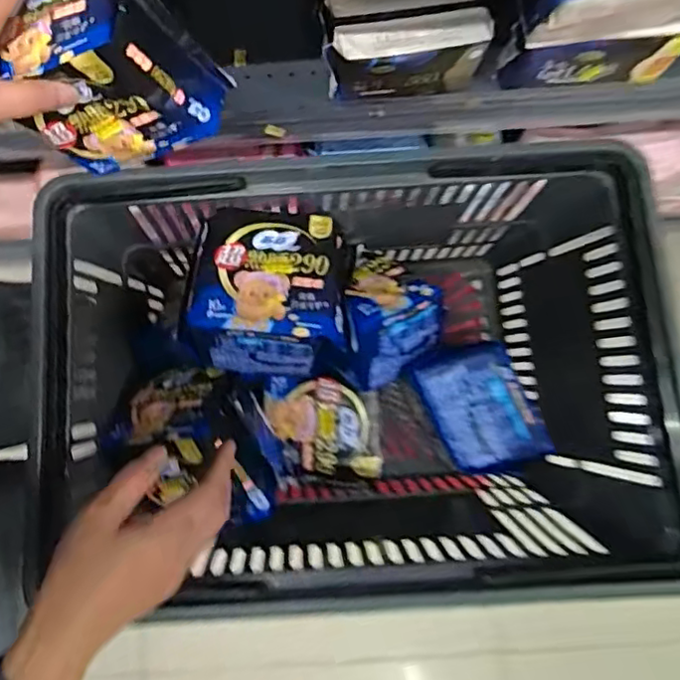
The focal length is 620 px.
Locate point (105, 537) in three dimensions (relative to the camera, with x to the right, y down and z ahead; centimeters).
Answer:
(-13.2, 10.6, 35.2)

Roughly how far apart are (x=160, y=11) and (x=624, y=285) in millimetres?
396

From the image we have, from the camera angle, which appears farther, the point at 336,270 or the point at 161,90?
the point at 336,270

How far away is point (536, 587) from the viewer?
45.4 centimetres

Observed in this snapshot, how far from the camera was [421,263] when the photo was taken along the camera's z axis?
27.64 inches

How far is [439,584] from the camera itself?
1.507 ft

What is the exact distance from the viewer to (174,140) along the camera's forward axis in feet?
1.360

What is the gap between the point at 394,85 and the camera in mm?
615

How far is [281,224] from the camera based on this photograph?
19.55 inches

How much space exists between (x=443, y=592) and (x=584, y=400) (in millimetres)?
214

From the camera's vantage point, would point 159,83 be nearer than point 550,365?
Yes

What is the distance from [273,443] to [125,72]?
353 mm

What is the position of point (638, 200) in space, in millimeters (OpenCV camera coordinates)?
(217, -107, 465)

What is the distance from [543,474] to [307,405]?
0.749 ft

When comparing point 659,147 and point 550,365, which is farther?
point 659,147

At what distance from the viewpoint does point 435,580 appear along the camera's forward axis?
0.462m

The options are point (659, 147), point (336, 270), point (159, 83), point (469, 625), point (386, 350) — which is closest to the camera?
point (159, 83)

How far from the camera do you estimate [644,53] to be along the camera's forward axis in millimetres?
595

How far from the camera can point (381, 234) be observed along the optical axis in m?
0.628

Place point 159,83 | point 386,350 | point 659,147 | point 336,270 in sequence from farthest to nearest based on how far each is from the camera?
point 659,147 > point 386,350 > point 336,270 > point 159,83

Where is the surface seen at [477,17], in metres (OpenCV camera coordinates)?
(0.133, -0.316, 0.570)

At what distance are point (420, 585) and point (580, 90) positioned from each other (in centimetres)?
52.1

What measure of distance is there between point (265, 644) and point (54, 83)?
993 millimetres
